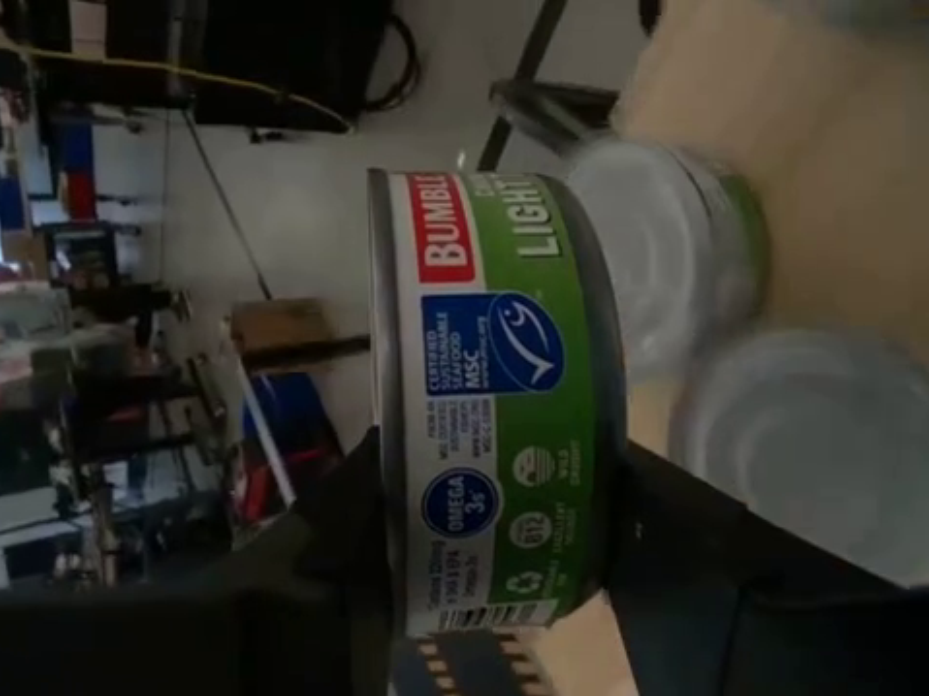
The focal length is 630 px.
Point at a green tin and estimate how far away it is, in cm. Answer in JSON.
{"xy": [491, 396], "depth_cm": 8.2}
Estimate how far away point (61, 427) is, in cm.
396.4
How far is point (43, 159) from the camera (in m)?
4.582
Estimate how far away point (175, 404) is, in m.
4.571
